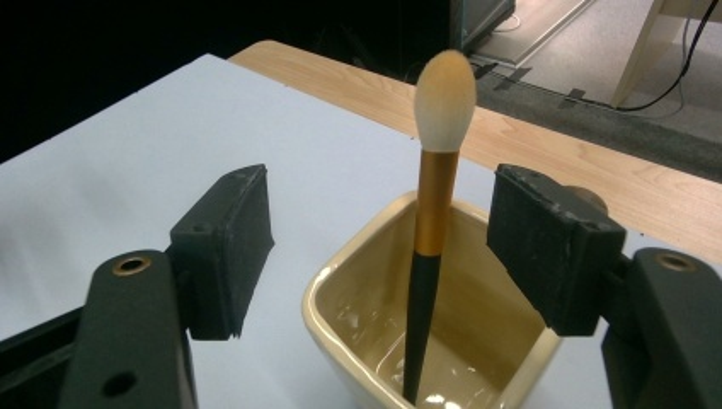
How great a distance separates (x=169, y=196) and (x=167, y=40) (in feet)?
2.459

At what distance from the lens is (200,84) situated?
1.676 ft

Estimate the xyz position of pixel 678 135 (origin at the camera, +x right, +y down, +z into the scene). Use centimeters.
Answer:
(106.4, -22.9, 122.8)

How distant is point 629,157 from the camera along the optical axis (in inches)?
13.20

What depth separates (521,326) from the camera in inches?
7.09

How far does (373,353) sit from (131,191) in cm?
30.8

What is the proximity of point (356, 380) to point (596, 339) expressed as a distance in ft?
0.569

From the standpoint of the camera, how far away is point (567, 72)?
1.557 m

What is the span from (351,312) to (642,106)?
5.285 ft

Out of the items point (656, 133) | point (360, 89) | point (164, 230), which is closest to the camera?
point (164, 230)

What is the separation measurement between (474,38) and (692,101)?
858 mm

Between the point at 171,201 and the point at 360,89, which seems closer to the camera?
the point at 171,201

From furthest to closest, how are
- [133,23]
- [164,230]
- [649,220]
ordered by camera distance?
1. [133,23]
2. [164,230]
3. [649,220]

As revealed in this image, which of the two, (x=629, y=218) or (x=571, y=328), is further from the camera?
(x=629, y=218)

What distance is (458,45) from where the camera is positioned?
1.555 metres

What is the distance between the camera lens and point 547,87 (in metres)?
1.511

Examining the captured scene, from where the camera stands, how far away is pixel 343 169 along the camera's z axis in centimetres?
35.4

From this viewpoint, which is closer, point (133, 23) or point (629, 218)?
point (629, 218)

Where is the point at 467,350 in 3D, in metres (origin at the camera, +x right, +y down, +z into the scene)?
(0.065, 0.089, 0.224)

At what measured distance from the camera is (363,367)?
12.2cm

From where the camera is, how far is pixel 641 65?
4.372 ft

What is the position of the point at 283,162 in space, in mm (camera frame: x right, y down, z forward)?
(-78, -42, 374)

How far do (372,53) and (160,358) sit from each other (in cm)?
164.5
